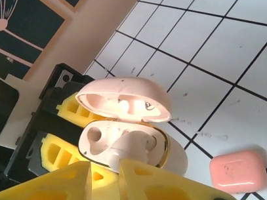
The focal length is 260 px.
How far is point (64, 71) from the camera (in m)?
0.21
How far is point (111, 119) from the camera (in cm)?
13.5
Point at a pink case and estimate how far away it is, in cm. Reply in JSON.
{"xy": [239, 172], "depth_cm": 28.5}
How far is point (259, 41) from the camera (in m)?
0.37
